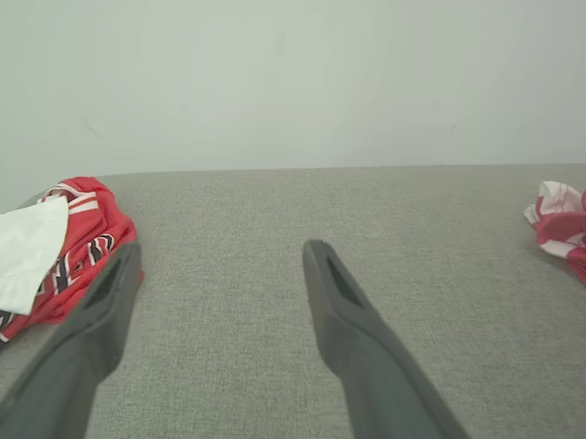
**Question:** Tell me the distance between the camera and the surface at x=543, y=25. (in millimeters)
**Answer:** 629 millimetres

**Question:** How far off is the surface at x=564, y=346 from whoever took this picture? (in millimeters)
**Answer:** 253 millimetres

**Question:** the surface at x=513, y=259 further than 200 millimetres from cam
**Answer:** yes

